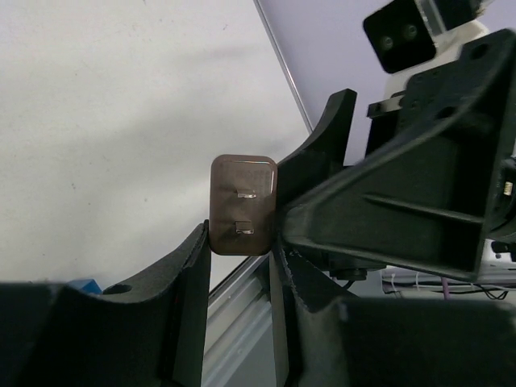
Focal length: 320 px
Prompt: Set the gripper width for the brown cube-shaped plug: how wide is it? Answer in mm. No need to be exact.
Response: 26mm

Prompt: Longest side of the brown cube-shaped plug — how long? Answer in mm. No need to be exact.
Response: 39mm

